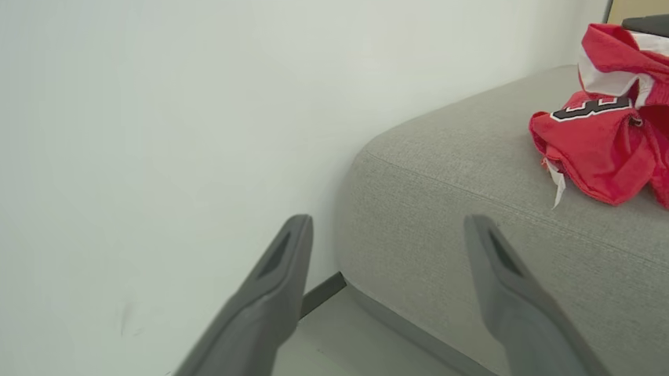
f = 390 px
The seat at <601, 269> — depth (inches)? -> About 13.4 in from the camera.
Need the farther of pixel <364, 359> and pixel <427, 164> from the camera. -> I think pixel <364, 359>.
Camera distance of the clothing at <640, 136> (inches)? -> It's roughly 13.5 in from the lens.
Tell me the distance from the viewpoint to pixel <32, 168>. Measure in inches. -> Pixel <32, 168> sits about 13.6 in away.
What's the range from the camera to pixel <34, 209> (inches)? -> The depth is 14.1 in.
